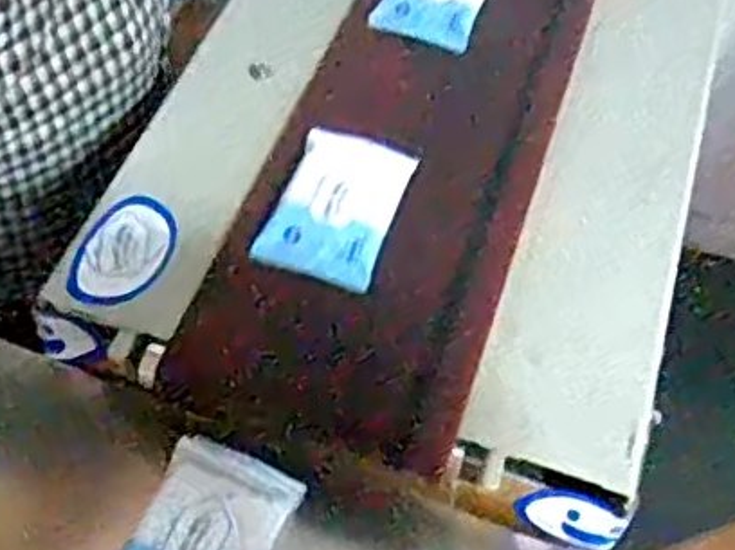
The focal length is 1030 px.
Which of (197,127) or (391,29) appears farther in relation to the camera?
(391,29)

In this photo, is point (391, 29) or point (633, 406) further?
point (391, 29)

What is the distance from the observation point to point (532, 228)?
788 mm

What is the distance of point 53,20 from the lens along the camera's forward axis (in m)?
0.785

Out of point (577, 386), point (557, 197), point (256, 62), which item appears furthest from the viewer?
point (256, 62)

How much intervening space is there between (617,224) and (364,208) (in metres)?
0.186

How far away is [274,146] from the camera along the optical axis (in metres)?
0.832

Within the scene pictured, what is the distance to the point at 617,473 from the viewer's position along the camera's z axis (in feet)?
2.210

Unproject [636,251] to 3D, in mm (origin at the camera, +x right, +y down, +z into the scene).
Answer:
(198, -17, 771)

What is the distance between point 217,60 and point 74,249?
0.818 ft

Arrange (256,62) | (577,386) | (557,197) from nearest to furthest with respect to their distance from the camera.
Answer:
(577,386)
(557,197)
(256,62)

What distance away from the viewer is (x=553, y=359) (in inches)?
28.00

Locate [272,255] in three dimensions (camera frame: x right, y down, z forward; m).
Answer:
(-0.069, -0.014, 0.741)

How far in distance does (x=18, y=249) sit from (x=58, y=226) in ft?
0.132

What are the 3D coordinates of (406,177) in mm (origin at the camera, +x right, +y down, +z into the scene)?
(30, -77, 814)

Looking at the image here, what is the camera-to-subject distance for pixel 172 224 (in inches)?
30.41

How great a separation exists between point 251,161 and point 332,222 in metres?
0.099

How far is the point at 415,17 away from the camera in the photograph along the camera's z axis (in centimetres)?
95.5

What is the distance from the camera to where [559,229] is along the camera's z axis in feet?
2.557

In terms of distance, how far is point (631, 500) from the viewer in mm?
673

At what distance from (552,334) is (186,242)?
27.7 cm

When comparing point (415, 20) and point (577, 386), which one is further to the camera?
point (415, 20)

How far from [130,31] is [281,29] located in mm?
150
